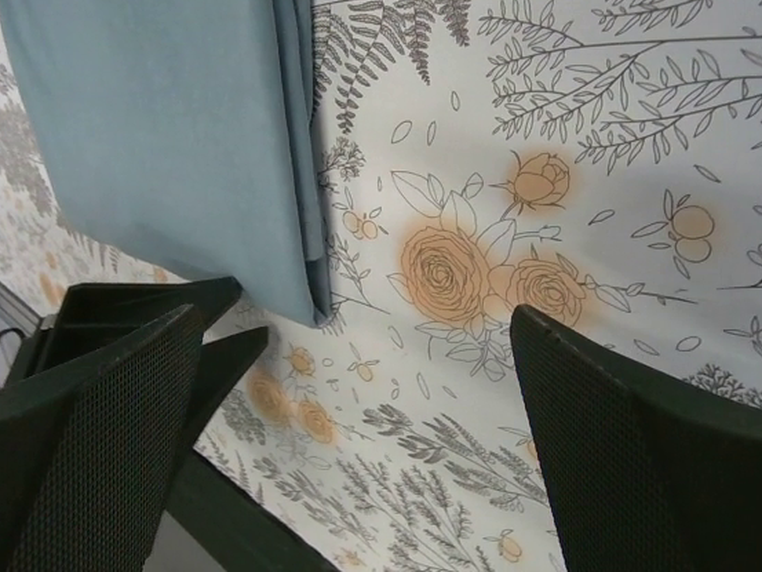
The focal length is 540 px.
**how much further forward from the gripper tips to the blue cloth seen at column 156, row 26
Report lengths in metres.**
0.153 m ahead.

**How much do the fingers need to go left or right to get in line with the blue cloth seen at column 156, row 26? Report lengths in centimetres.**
Roughly 9.3 cm to the left for the blue cloth seen at column 156, row 26.

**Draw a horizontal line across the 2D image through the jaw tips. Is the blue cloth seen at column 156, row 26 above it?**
Yes.

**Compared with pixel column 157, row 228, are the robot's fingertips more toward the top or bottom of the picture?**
The robot's fingertips are nearer the bottom of the picture than pixel column 157, row 228.

